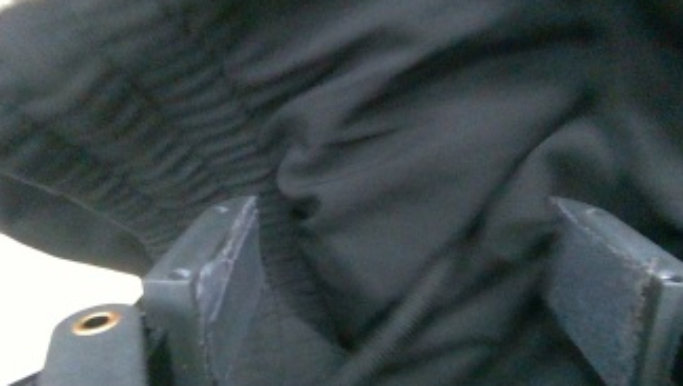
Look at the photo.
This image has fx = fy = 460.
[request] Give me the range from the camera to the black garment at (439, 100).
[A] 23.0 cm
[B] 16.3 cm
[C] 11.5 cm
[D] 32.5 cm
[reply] C
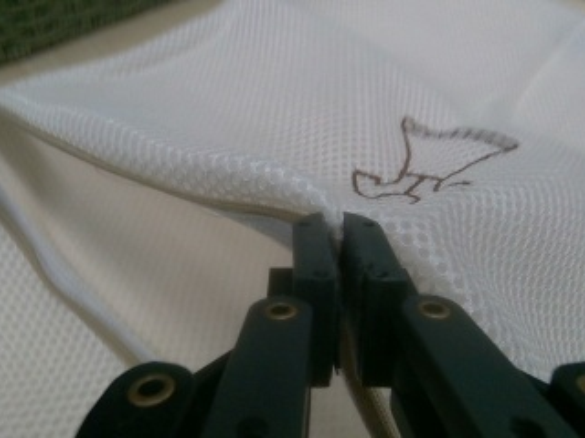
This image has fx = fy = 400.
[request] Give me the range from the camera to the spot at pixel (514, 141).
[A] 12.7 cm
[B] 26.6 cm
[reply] B
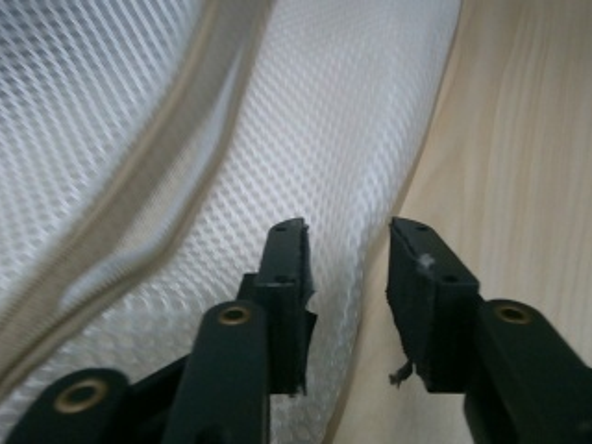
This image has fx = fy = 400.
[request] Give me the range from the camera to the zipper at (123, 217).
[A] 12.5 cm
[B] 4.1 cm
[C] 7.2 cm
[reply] A
